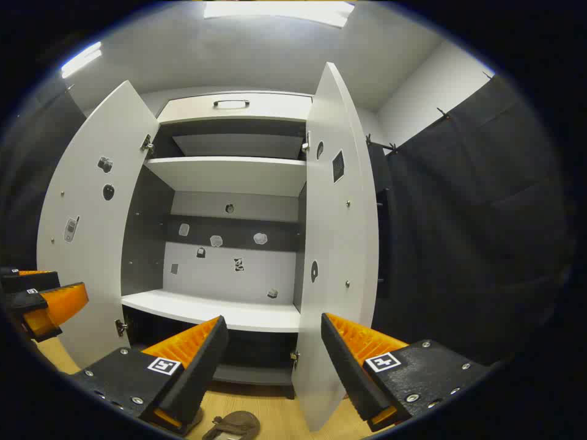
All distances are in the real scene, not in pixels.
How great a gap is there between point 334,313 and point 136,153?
56.8 centimetres

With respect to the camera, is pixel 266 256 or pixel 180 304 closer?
pixel 180 304

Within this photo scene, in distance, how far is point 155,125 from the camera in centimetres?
39.5

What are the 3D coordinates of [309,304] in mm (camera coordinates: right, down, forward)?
(32, 173, 324)

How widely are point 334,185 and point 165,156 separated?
56.4 cm

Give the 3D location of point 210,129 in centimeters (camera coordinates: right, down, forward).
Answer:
(-24.5, -32.0, 50.1)

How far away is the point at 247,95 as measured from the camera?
49.0 cm

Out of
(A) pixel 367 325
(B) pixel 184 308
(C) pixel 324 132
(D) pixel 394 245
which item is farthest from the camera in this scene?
(D) pixel 394 245

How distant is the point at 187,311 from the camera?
0.38m

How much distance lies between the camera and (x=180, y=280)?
614 mm

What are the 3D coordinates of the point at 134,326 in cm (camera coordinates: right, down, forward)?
(-47.0, 37.0, 35.3)

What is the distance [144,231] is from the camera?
469 mm

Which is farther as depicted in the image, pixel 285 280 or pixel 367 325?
pixel 285 280

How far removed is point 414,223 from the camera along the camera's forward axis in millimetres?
841

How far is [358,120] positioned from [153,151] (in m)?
0.53

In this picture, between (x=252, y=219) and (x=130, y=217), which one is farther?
(x=252, y=219)

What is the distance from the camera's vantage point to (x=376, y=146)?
1099mm

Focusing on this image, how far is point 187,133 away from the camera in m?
0.50

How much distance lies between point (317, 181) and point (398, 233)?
0.78m

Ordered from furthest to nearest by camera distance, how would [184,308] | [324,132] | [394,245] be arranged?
[394,245], [184,308], [324,132]

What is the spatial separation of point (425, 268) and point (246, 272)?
771 millimetres

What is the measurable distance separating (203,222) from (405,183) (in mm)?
1031

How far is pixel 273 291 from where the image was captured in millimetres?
668
